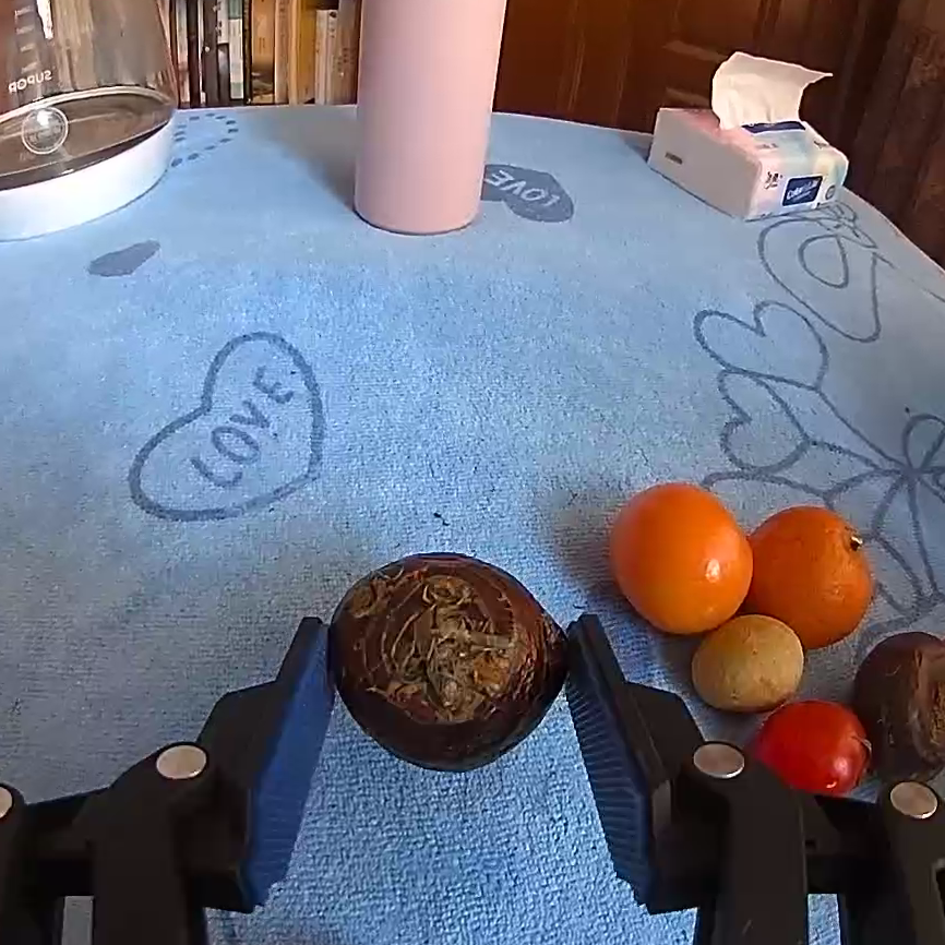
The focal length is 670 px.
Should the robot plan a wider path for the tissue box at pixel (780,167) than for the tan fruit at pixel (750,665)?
yes
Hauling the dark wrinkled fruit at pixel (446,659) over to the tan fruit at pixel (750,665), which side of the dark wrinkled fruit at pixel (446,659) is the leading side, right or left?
right
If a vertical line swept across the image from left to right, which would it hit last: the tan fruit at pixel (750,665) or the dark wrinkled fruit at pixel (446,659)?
the tan fruit
